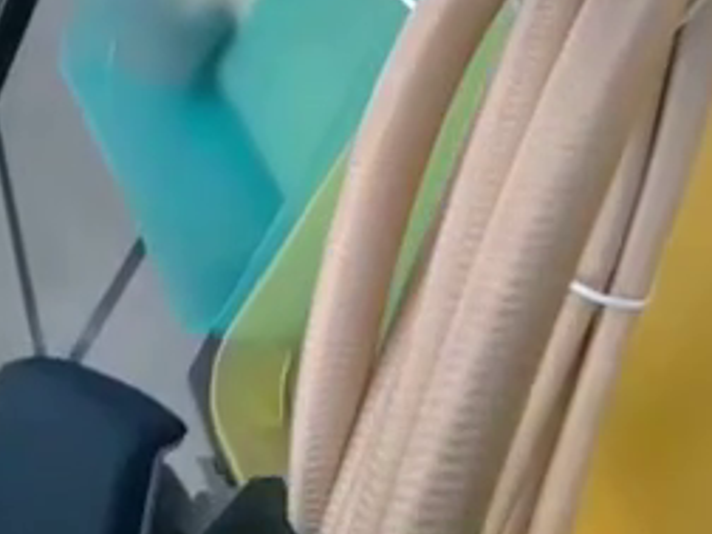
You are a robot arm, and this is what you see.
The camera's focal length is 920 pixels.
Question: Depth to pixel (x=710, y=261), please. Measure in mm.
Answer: Roughly 212 millimetres from the viewpoint.

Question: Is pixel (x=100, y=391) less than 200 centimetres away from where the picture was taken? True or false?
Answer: True.

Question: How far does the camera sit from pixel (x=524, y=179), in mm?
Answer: Close to 74 millimetres.

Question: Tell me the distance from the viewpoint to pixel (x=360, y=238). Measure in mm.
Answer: It's roughly 86 millimetres from the lens.

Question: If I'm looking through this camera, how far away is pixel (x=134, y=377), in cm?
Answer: Maybe 201.8 centimetres.

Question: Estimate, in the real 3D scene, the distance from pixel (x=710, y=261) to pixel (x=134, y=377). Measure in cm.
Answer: It comes to 191.4 centimetres.

